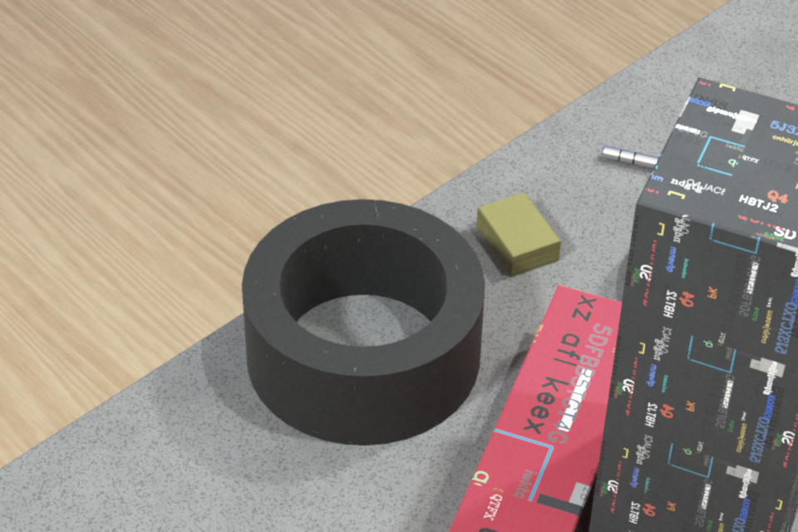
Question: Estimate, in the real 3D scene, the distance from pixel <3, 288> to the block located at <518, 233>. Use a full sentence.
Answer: Measured point to point, pixel <3, 288> and the block located at <518, 233> are 132.0 centimeters apart.

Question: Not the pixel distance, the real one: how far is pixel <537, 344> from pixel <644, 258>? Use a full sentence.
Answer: The vector from pixel <537, 344> to pixel <644, 258> has a length of 19.6 centimeters.

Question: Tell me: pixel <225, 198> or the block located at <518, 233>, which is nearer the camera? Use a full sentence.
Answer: For pixel <225, 198> versus the block located at <518, 233>, closer to the camera is the block located at <518, 233>.

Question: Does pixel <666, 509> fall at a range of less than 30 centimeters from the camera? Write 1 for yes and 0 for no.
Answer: 0

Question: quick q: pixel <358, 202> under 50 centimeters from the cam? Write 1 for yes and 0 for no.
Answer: 0

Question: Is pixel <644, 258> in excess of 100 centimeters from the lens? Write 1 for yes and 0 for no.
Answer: 0

